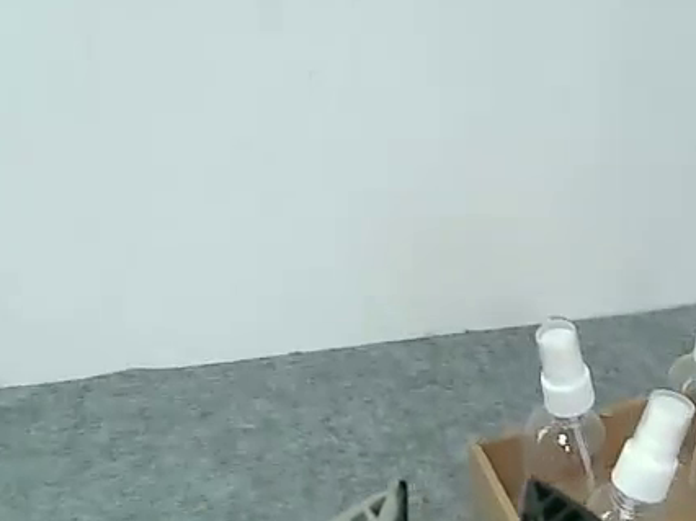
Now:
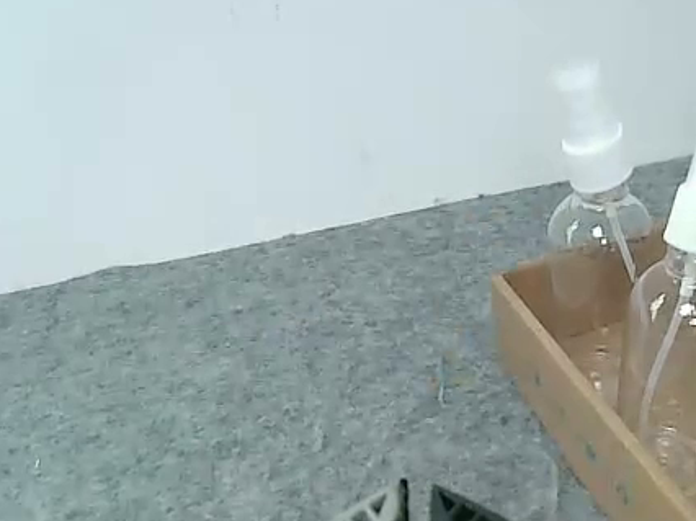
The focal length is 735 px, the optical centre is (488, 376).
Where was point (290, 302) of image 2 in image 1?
[293, 424]
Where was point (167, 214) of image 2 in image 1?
[190, 330]
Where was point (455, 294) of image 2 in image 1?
[438, 432]
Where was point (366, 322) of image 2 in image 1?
[360, 452]
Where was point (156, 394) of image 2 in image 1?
[172, 507]
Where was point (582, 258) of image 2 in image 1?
[549, 450]
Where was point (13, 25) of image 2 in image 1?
[81, 176]
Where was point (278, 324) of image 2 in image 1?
[282, 445]
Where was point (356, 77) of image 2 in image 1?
[372, 236]
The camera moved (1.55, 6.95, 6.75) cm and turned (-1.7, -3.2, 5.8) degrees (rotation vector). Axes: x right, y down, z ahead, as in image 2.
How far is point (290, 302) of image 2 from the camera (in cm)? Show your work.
Match in image 1: (293, 424)
Lens distortion: small
Without the rotation = (293, 424) rotated by (1.7, 3.2, -5.8) degrees = (341, 419)
Parallax in y = 419 - 302 = 117 px
Pixels from centre = 419 - 376 = 43 px
Depth = (focal length · move down - pixels from centre · move ahead) / parallax = (735 · 6.95 - 43 · 6.75) / 117 = (5108.25 - 290.25) / 117 = 4818 / 117 = 41.2 cm
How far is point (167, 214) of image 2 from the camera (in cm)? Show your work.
Match in image 1: (190, 330)
Lens distortion: small
Without the rotation = (190, 330) rotated by (1.7, 3.2, -5.8) degrees = (232, 337)
Parallax in y = 337 - 214 = 123 px
Pixels from centre = 337 - 376 = -39 px
Depth = (focal length · move down - pixels from centre · move ahead) / parallax = (735 · 6.95 - (-39) · 6.75) / 123 = (5108.25 - (-263.25)) / 123 = 5371.5 / 123 = 43.7 cm
